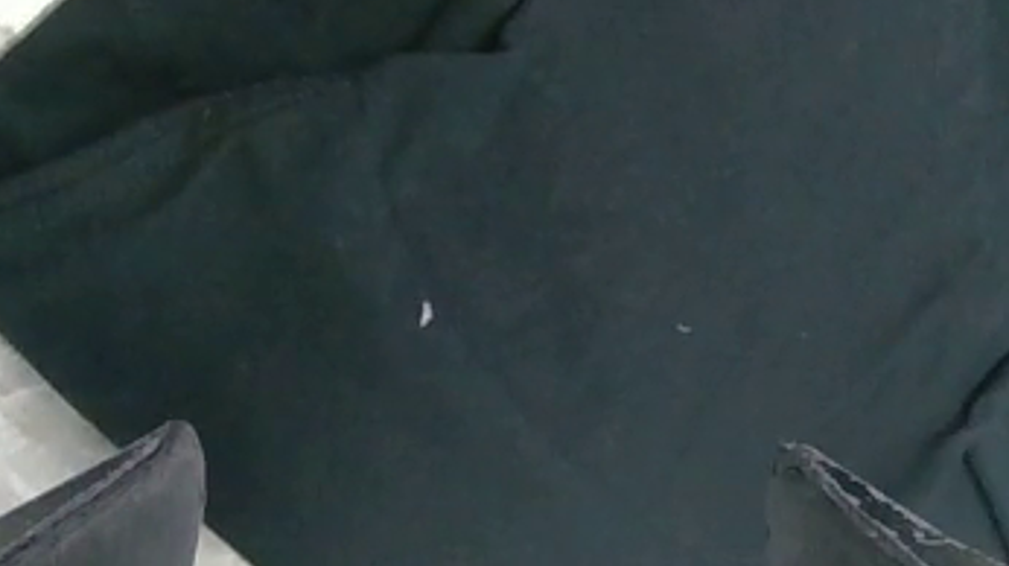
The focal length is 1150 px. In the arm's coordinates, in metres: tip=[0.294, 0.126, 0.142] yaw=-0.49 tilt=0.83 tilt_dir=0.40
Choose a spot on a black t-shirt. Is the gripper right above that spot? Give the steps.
Black t-shirt: pixel (494, 261)
Going straight down, the gripper lands at: (189, 283)
Gap right in the image ≈ 0.078 m
Gap up in the image ≈ -0.004 m
Image right, in the arm's axes = (cos(yaw), sin(yaw)) = (cos(-0.49), sin(-0.49)) = (0.882, -0.471)
Image up, in the arm's axes = (-sin(yaw), cos(yaw)) = (0.471, 0.882)
Move = gap right × image right + gap up × image up = 0.078 × (0.882, -0.471) + (-0.004) × (0.471, 0.882) = (0.067, -0.040) m
New position = tip + move = (0.294, 0.126) + (0.067, -0.040) = (0.361, 0.086) m
Distance to move = √(0.067² + (-0.040)²) = 0.078 m
Lined up (within 0.02 m)? 0.078 ≥ 0.02, so no
